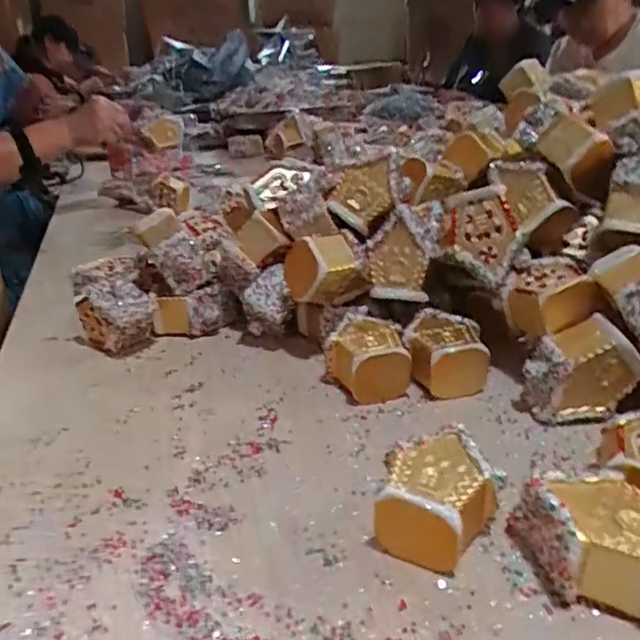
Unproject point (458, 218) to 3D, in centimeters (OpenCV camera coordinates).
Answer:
(11.9, -8.7, 49.7)

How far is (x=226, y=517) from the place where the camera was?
1.221ft

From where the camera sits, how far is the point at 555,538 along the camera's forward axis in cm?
30.1

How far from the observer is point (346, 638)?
29.0cm

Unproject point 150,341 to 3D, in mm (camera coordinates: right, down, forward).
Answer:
(-175, 22, 600)

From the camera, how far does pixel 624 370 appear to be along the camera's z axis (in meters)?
0.424

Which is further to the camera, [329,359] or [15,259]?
[15,259]

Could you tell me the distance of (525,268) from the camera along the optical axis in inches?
19.71

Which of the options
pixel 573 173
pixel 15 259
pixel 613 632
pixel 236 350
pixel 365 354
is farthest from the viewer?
pixel 15 259

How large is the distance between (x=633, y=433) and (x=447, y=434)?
0.374ft

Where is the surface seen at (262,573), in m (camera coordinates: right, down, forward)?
(-0.032, 0.144, 0.329)

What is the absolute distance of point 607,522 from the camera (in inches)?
11.69

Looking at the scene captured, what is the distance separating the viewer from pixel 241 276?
1.930 feet

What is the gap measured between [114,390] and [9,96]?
117.8 centimetres

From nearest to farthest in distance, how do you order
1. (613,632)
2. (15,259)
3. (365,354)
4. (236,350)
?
(613,632) < (365,354) < (236,350) < (15,259)

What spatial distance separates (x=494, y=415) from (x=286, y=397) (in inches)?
6.70

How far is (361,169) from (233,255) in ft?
0.497

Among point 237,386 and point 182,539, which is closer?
point 182,539

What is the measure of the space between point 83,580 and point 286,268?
12.53 inches

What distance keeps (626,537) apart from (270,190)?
478 mm

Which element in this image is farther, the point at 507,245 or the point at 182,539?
the point at 507,245

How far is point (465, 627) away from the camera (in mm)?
292

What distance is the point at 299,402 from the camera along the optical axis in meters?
0.488
